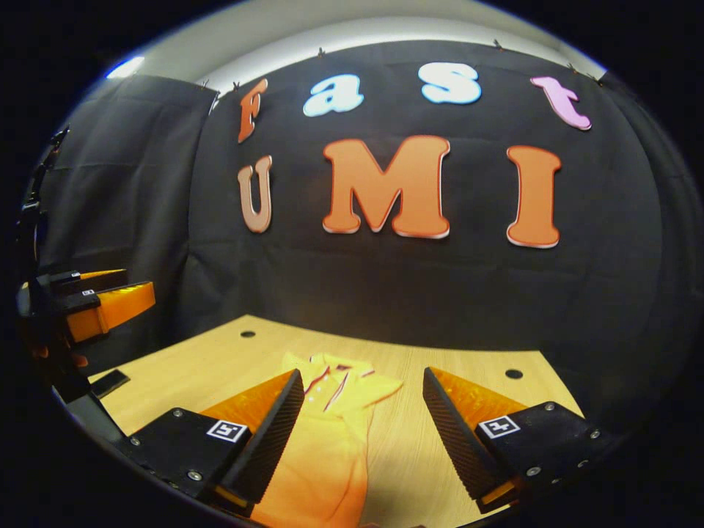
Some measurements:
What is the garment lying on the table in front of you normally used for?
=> Wearing on the upper body
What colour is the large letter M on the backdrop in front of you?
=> The letter M is orange.
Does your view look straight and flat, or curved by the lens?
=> Curved, with a fisheye look and dark corners
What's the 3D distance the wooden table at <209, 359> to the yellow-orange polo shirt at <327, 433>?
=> 44.1 centimetres.
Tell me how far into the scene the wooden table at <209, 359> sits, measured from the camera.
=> 54.3 centimetres.
